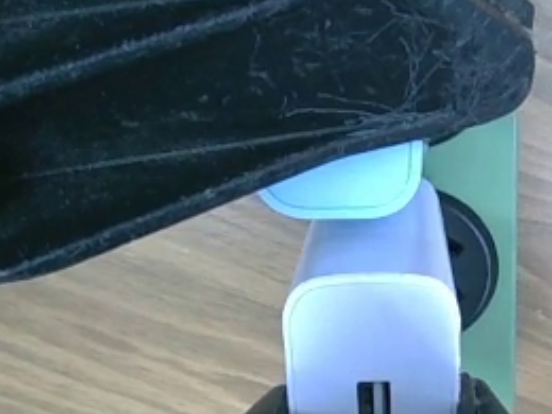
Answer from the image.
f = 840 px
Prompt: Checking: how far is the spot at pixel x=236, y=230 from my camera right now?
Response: Estimated at 9.1 inches.

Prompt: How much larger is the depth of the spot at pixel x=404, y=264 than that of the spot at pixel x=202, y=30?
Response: The gap is 0.9 inches.

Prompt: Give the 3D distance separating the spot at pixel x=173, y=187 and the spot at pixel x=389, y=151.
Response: Estimated: 1.3 inches.

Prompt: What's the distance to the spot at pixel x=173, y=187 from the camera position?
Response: 4.3 inches or so.

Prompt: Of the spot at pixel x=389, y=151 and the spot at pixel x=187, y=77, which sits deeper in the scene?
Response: Probably the spot at pixel x=389, y=151.

